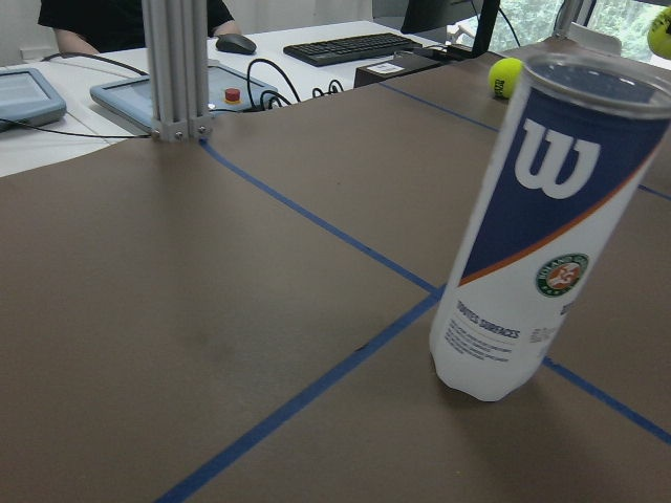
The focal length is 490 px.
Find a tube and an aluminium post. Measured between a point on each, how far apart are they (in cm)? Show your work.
Tube: at (535, 232), depth ≈ 24.5 cm
Aluminium post: at (176, 69), depth ≈ 54.7 cm
Gap across the image ≈ 34.1 cm
Depth gap = 54.7 - 24.5 = 30.2 cm
Total distance = sqrt(gap across the image^2 + depth gap^2) = sqrt(34.1^2 + 30.2^2) = 45.6 cm
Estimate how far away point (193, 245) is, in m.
0.429
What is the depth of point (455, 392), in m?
0.331
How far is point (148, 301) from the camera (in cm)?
36.7
